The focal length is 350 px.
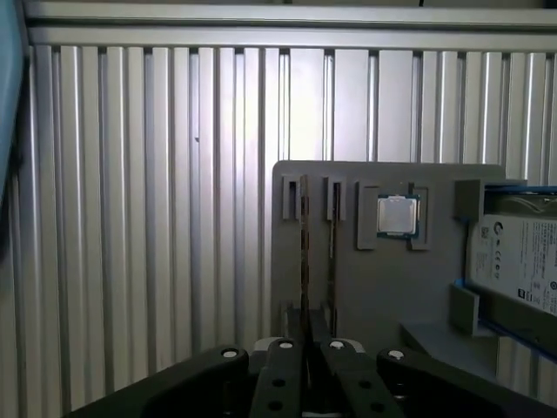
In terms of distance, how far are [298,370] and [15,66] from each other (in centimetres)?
31.6

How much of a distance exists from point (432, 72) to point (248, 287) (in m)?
0.251

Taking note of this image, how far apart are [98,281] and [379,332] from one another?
0.839ft

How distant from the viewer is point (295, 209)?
0.291 meters

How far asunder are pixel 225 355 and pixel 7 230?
0.302 metres

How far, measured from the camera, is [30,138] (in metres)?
0.298

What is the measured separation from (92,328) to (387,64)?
355 mm

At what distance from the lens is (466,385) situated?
86 mm

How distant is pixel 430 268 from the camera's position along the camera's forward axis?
0.303 meters

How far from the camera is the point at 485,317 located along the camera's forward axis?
27.2 cm

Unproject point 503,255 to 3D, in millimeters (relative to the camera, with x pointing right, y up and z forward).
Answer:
(165, -31, 251)

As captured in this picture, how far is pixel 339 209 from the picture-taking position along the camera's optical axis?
284mm

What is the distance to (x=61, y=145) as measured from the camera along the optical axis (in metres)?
0.299

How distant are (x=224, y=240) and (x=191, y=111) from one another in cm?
11.8

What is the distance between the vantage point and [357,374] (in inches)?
3.64

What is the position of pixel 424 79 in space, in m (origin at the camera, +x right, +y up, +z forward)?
(0.128, 0.118, 0.302)

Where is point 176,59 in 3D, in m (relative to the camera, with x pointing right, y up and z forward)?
(-0.090, 0.133, 0.297)

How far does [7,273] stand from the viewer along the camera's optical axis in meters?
0.305
